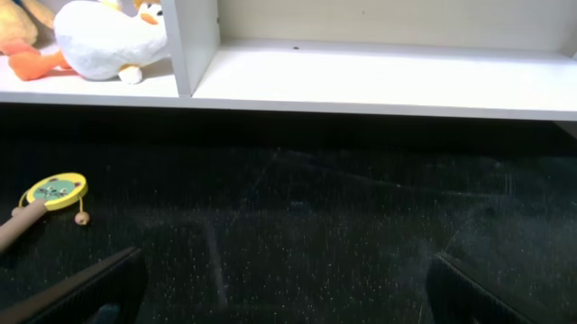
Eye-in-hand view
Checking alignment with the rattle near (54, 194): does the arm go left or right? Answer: Left.
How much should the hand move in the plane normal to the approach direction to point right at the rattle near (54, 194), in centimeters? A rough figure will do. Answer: Left: 23 cm; down: 9 cm.
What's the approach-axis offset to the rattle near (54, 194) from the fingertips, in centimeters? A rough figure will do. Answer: 16 cm.
